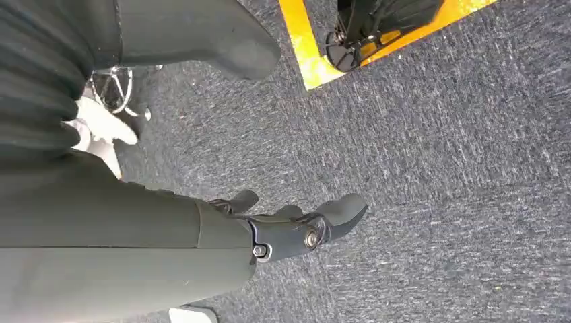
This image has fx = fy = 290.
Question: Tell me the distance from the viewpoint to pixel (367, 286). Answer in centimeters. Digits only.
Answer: 66.4

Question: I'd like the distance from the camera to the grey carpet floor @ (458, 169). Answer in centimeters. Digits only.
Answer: 52.5

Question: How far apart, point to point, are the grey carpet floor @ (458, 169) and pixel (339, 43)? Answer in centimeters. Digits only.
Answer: 31.9

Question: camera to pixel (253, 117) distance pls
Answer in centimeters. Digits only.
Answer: 78.5

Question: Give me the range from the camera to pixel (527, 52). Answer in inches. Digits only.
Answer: 17.6

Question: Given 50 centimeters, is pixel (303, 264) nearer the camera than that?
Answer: no

